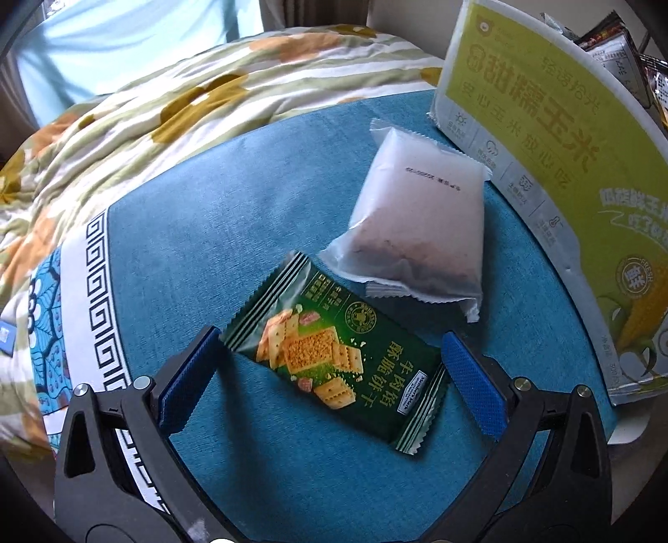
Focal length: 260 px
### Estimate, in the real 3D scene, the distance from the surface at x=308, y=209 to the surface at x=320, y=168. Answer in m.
approx. 0.03 m

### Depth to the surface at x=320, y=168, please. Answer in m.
approx. 0.16 m

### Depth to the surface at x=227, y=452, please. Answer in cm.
approx. 9 cm

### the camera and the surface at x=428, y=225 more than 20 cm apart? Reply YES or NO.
NO

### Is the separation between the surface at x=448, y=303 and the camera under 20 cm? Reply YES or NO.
YES

